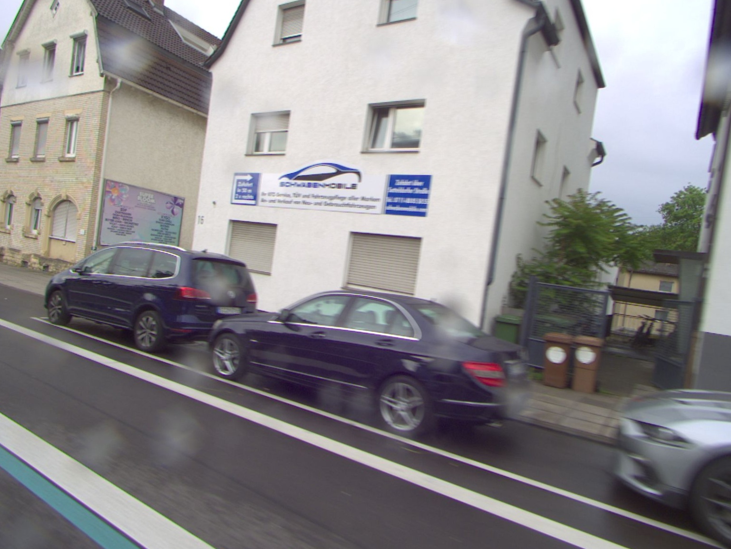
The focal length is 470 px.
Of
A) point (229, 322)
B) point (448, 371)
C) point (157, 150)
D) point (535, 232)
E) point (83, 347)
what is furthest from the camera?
point (157, 150)

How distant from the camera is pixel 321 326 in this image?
5.66 m

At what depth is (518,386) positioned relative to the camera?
489 cm

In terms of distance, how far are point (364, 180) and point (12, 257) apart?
64.7 ft

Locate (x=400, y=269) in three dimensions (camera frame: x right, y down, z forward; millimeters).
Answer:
(788, -101, 10680)

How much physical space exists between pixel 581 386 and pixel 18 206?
24981 millimetres

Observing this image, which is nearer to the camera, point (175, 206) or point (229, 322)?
point (229, 322)

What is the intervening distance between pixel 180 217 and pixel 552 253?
53.2 feet

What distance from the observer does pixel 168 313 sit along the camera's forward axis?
736cm

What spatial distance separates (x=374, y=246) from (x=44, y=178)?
17667 mm

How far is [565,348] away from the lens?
8180mm

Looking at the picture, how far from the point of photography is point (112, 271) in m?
8.27

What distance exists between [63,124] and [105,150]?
3.31 metres

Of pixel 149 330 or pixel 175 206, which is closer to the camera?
pixel 149 330

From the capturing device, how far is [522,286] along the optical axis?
1145 centimetres

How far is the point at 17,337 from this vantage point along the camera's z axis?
7.52 metres

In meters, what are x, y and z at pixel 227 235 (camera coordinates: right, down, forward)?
(-4.06, -1.09, 13.85)

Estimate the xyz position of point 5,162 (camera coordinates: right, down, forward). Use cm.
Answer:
(-1768, -529, 2311)

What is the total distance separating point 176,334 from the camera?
7315 millimetres

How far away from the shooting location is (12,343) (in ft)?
22.9

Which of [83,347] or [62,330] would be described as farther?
[62,330]

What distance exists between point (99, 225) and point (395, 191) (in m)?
13.9

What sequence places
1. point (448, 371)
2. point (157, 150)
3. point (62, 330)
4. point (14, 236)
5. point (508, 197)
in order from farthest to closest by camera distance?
point (14, 236), point (157, 150), point (508, 197), point (62, 330), point (448, 371)
